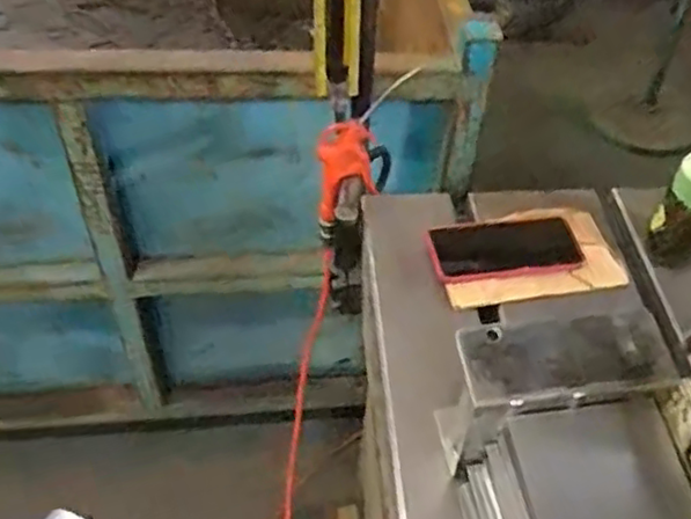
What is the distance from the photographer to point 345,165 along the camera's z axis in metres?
0.908

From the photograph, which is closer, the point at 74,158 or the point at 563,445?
the point at 563,445

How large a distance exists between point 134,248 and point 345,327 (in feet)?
1.568

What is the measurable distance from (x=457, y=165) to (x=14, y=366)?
1.000m

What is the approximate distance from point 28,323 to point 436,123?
2.828 ft

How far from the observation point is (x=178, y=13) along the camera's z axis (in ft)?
6.677

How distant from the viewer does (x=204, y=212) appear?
131.6cm

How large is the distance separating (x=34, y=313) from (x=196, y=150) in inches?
19.49

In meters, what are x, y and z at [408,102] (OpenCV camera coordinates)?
(0.094, -0.235, 1.126)

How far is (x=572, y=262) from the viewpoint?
82.5 cm

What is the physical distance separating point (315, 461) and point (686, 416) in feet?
4.339

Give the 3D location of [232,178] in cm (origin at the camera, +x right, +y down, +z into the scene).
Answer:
(-18.8, -13.3, 125.6)

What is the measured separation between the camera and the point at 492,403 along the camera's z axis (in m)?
0.566

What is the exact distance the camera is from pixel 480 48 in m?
1.042

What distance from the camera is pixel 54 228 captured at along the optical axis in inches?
50.71

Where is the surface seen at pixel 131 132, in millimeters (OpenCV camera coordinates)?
(-320, -190, 1140)

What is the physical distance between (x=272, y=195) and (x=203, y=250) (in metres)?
0.184

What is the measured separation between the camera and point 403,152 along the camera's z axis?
123.1cm

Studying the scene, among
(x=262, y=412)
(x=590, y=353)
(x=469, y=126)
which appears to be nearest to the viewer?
(x=590, y=353)

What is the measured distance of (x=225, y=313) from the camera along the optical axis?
149.4 cm

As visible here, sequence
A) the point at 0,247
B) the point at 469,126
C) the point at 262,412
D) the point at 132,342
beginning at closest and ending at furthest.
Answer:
the point at 469,126, the point at 0,247, the point at 132,342, the point at 262,412

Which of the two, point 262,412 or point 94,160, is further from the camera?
point 262,412

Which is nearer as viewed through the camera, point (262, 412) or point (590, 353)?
point (590, 353)
